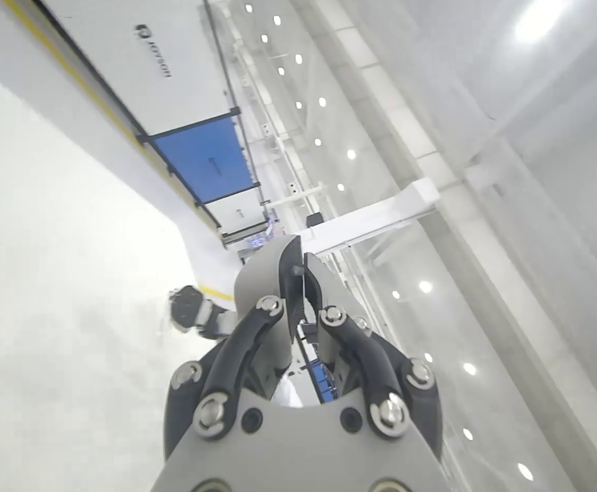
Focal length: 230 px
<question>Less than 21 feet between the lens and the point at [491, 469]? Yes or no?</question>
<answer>yes</answer>
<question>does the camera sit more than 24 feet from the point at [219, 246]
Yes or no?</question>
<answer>no</answer>
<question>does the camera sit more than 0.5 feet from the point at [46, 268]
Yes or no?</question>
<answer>yes</answer>
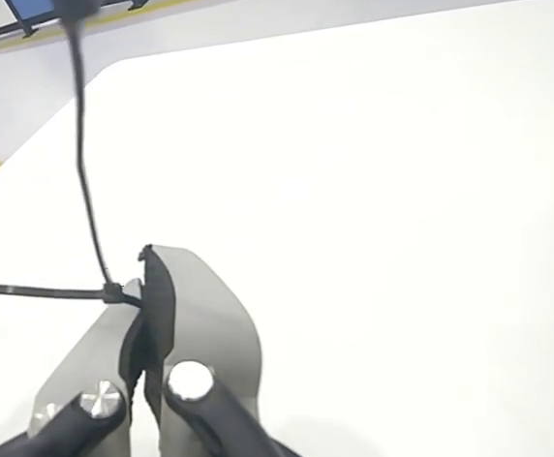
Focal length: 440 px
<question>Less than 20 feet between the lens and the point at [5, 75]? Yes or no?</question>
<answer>yes</answer>
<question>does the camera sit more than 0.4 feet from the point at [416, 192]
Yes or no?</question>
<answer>yes</answer>
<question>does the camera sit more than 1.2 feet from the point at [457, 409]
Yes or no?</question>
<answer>no</answer>
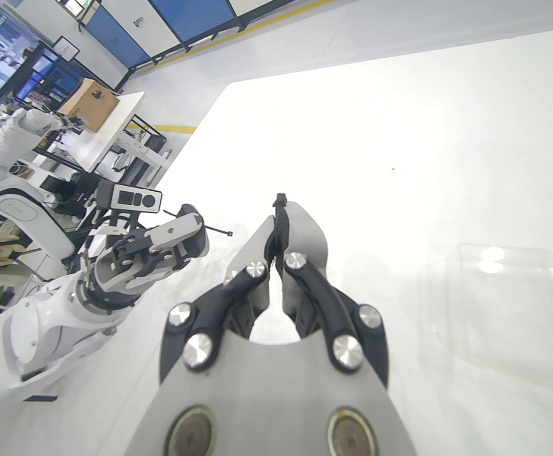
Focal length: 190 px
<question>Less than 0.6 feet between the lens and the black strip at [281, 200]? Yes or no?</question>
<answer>yes</answer>
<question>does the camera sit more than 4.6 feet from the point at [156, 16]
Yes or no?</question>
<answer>yes</answer>
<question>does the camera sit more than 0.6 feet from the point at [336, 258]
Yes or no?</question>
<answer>yes</answer>
